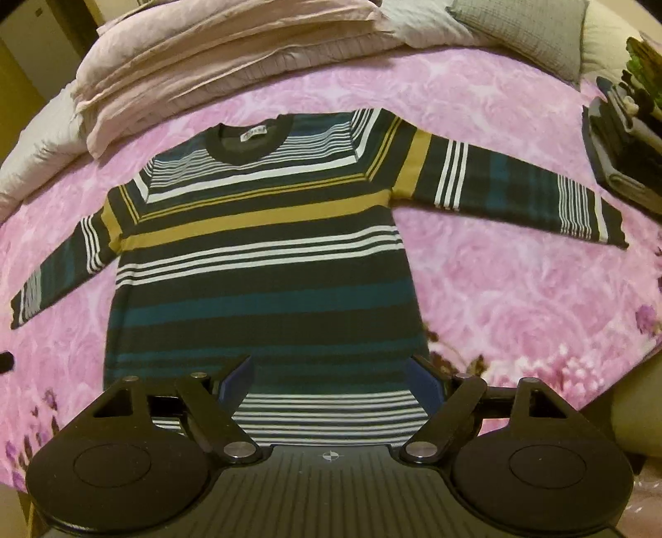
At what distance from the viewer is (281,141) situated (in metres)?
0.464

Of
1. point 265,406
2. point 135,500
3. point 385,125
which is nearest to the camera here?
point 135,500

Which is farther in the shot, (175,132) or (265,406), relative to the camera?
(175,132)

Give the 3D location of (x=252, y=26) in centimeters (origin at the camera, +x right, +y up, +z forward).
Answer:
(-15.8, 51.3, 43.6)

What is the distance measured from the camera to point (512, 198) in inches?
14.50

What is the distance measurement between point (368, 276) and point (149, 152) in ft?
1.815

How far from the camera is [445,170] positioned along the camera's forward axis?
15.73 inches

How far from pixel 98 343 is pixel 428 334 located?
484 millimetres

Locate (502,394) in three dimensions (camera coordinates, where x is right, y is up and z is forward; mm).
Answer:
(52, -34, 75)

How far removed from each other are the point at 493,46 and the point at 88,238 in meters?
1.077

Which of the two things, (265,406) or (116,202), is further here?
(116,202)

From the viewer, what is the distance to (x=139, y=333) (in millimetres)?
362

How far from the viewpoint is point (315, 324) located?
1.115ft

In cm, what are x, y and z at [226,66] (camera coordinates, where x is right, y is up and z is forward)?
(-22.3, 46.0, 50.4)

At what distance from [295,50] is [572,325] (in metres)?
0.710

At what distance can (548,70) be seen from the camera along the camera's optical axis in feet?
1.632

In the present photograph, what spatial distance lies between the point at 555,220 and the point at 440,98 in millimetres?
314

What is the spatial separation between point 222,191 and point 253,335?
23.6 cm

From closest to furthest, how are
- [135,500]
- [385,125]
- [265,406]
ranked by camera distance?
[135,500], [265,406], [385,125]

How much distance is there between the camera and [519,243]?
1.139 ft

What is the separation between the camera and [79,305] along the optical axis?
40.4cm

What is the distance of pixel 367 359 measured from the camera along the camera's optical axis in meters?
0.317
